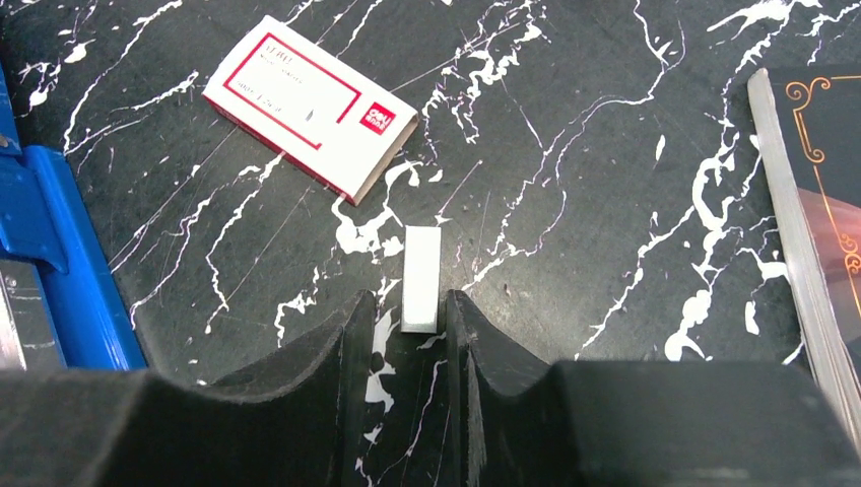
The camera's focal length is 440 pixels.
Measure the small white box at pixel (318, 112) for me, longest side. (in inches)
2.7 inches
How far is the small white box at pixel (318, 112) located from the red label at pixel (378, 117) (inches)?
0.8 inches
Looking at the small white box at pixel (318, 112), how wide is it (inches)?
1.6 inches
